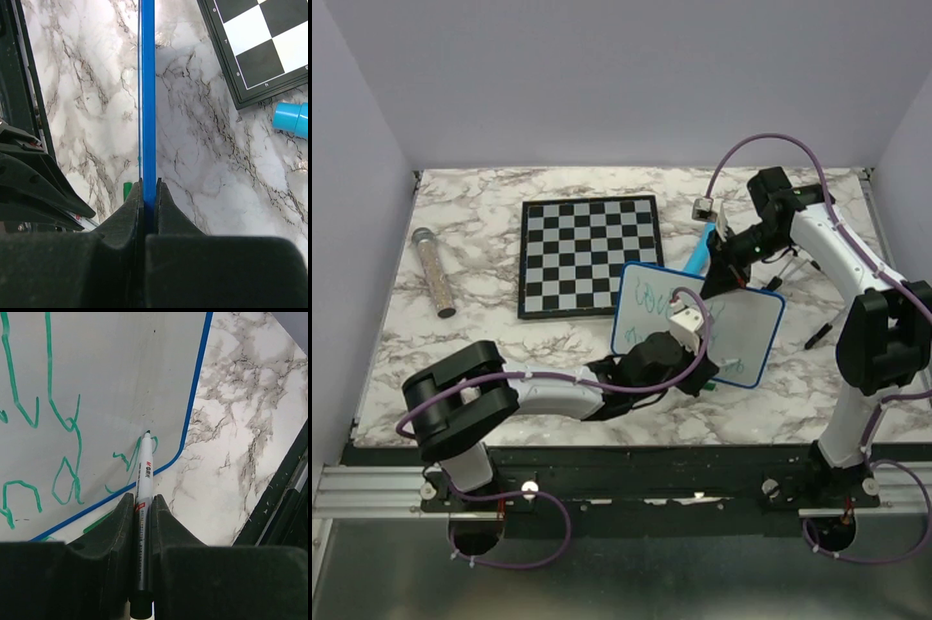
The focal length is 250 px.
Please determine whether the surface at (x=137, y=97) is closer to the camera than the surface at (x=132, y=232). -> no
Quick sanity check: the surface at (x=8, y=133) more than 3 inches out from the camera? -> yes
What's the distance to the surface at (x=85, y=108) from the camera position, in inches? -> 14.3 inches
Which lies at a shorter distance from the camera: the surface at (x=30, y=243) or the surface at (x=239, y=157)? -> the surface at (x=30, y=243)
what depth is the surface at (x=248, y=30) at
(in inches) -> 9.4 inches
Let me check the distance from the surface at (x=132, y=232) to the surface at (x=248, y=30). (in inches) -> 9.3 inches
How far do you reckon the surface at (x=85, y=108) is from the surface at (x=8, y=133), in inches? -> 6.9 inches
